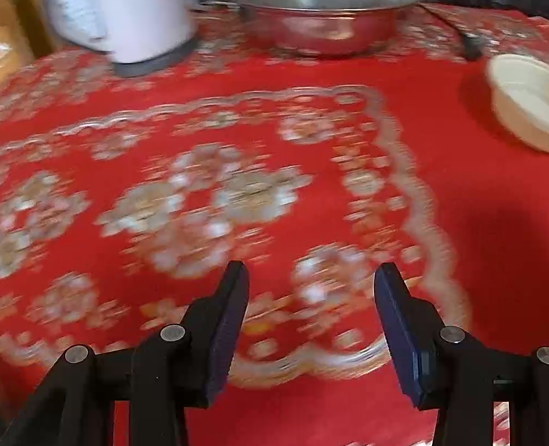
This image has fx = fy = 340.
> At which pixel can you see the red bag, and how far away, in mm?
I don't see any red bag in this image.
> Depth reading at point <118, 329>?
about 206 mm
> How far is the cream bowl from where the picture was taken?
about 285 mm
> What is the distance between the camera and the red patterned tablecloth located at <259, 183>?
about 264 mm
